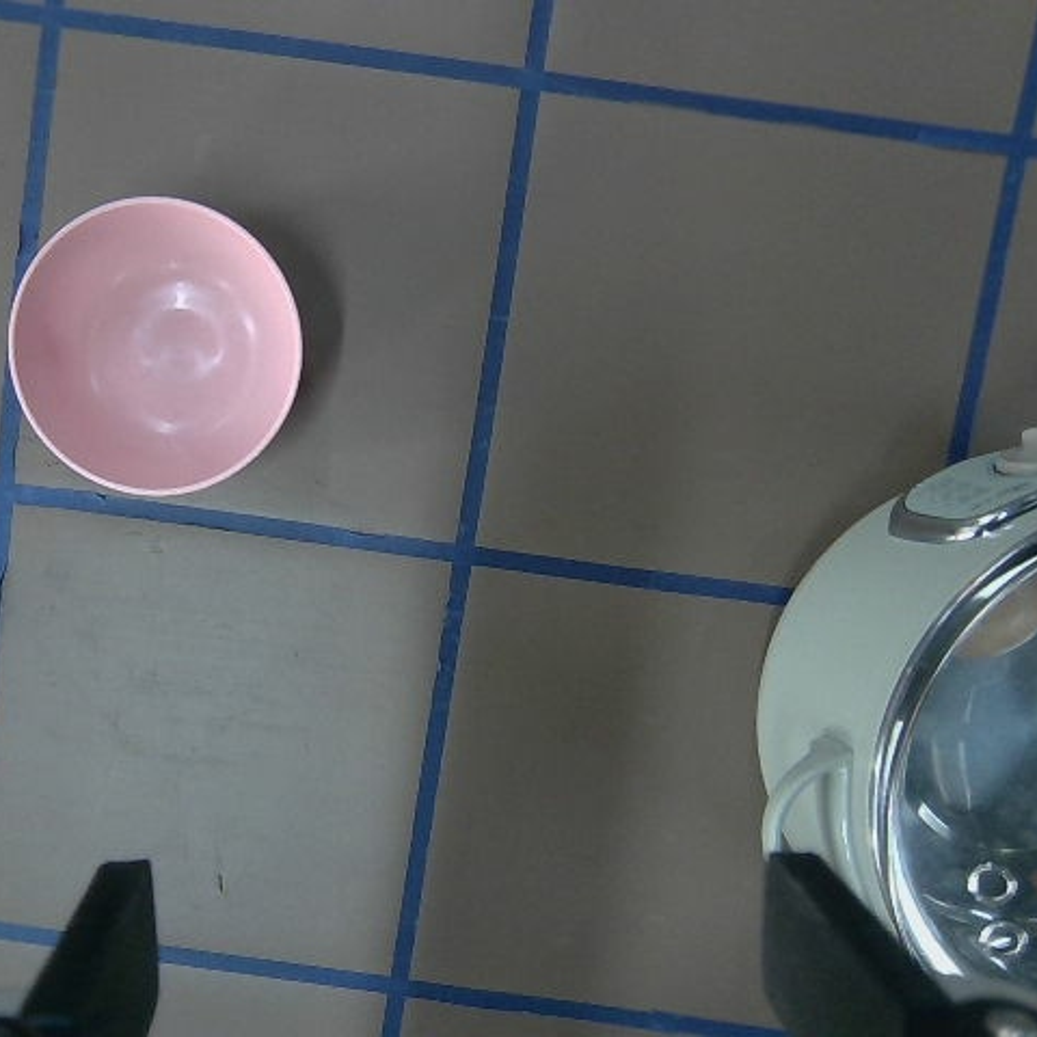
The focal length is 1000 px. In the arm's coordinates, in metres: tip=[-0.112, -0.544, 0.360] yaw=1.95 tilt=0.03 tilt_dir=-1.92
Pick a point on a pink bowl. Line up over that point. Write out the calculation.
Pink bowl: at (154, 333)
Spot straight below the gripper: (415, 574)
Offset right in the image ≈ -0.131 m
Offset up in the image ≈ 0.124 m
Image right, in the arm's axes = (cos(yaw), sin(yaw)) = (cos(1.95), sin(1.95)) = (-0.370, 0.929)
Image up, in the arm's axes = (-sin(yaw), cos(yaw)) = (-0.929, -0.370)
Move = offset right * image right + offset up * image up = -0.131 * (-0.370, 0.929) + 0.124 * (-0.929, -0.370) = (-0.067, -0.168) m
New position = tip + move = (-0.112, -0.544) + (-0.067, -0.168) = (-0.179, -0.712) m
Distance to move = sqrt((-0.067)^2 + (-0.168)^2) = 0.181 m
Already lined up (within 0.02 m)? 0.181 >= 0.02, so no
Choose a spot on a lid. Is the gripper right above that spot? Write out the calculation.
Lid: at (968, 804)
Spot straight below the gripper: (415, 574)
Offset right in the image ≈ 0.261 m
Offset up in the image ≈ -0.104 m
Image right, in the arm's axes = (cos(yaw), sin(yaw)) = (cos(1.95), sin(1.95)) = (-0.370, 0.929)
Image up, in the arm's axes = (-sin(yaw), cos(yaw)) = (-0.929, -0.370)
Move = offset right * image right + offset up * image up = 0.261 * (-0.370, 0.929) + (-0.104) * (-0.929, -0.370) = (0.000, 0.281) m
New position = tip + move = (-0.112, -0.544) + (0.000, 0.281) = (-0.112, -0.263) m
Distance to move = sqrt(0.000^2 + 0.281^2) = 0.281 m
Lined up (within 0.02 m)? 0.281 >= 0.02, so no
